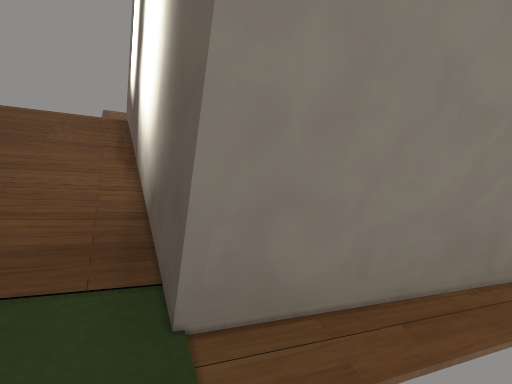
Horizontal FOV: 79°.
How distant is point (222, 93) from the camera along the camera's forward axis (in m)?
0.982

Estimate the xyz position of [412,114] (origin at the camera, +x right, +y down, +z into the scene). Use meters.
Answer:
(0.665, -0.329, 1.325)

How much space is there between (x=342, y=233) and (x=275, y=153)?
0.551 m

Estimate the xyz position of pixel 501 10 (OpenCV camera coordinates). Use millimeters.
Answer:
(1023, -756, 1299)

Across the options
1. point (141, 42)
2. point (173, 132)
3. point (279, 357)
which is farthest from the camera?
point (141, 42)

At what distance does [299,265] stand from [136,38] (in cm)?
375.4

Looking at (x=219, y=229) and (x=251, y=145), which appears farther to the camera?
(x=219, y=229)

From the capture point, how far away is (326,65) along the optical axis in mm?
1084

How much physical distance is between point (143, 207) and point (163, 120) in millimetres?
836

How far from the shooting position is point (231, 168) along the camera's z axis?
3.580 feet

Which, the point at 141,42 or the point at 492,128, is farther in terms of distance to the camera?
the point at 141,42

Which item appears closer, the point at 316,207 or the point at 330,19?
the point at 330,19

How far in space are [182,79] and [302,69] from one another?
49.0 cm

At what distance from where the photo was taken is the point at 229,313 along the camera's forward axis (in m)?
1.346

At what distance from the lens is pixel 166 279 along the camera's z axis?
142.2 cm

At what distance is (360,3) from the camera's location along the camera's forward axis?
104.7 centimetres

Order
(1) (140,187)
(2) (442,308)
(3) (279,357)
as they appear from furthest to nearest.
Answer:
(1) (140,187) > (2) (442,308) > (3) (279,357)

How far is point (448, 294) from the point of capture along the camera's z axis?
2001mm

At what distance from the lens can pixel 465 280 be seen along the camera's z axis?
205.5 cm

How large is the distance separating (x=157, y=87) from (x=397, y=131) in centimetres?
140.5

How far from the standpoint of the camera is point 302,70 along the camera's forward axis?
1.057m

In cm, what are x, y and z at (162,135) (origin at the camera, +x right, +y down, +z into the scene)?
(-50.2, -30.4, 167.6)

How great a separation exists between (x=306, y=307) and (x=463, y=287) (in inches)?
49.78
